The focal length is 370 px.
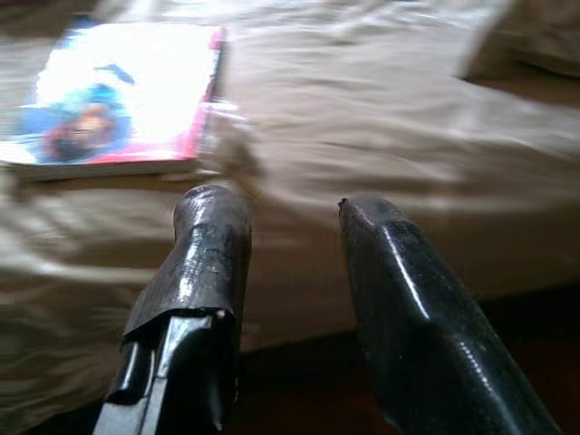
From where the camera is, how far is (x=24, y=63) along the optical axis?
361mm

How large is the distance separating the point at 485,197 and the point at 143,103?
0.30 m

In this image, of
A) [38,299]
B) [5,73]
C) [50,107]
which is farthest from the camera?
[5,73]

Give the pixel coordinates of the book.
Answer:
[117, 101]

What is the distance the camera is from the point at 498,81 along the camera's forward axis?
348 millimetres

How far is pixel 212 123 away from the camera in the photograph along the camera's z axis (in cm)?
29.7

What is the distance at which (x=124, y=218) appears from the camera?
0.26 meters

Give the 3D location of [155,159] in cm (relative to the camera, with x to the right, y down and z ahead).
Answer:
(-9.9, -3.9, 27.0)

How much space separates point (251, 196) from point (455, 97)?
21.5cm

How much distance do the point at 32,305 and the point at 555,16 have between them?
47.5 centimetres

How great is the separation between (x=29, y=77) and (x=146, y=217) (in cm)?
21.5

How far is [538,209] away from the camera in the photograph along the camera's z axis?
0.31 m

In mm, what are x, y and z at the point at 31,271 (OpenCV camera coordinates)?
(-175, 41, 246)

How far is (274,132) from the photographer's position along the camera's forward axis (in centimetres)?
30.7

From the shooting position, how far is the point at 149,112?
11.90 inches

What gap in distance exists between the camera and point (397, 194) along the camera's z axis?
288mm

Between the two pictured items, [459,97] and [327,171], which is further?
[459,97]
